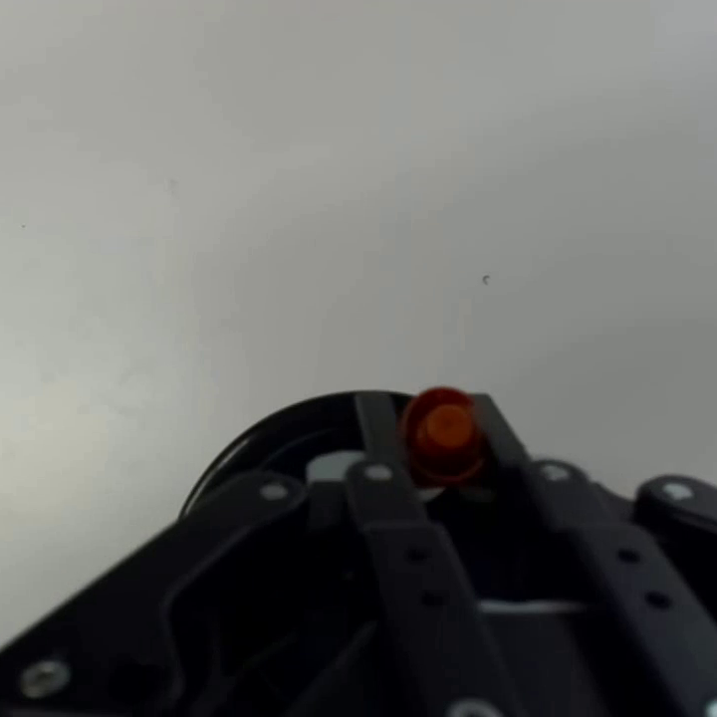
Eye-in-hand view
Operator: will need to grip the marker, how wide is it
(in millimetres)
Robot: 15 millimeters
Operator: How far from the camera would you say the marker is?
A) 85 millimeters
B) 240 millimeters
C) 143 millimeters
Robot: C
